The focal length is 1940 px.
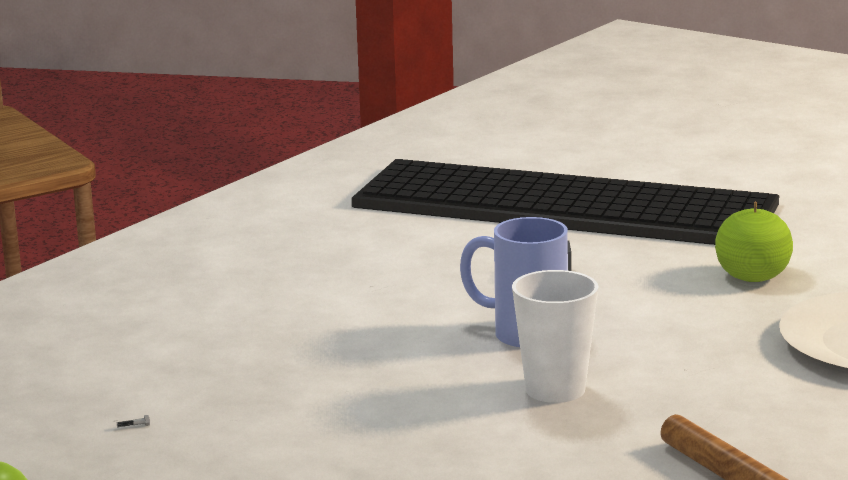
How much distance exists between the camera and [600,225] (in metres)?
1.983

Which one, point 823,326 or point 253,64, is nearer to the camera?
point 823,326

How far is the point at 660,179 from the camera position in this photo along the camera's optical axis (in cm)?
213.5

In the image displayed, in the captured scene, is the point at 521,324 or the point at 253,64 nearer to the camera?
the point at 521,324

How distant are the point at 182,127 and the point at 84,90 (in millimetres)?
446

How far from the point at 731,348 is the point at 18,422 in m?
0.621

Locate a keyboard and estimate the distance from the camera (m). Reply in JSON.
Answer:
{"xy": [558, 200], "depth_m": 2.033}

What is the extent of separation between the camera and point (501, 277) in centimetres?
171.9

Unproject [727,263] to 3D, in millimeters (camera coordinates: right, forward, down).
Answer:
(288, 1837, 22)

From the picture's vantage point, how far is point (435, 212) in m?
2.044

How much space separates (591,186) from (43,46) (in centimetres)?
337.8

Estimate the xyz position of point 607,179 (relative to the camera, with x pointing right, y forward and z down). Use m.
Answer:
(0.198, 2.090, -0.065)

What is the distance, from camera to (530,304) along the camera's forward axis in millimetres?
1589

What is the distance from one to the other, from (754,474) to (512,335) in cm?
33.9

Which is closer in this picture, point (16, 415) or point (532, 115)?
point (16, 415)

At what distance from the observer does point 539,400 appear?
1.629 m

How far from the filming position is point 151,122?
474.8 centimetres

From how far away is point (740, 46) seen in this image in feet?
8.614
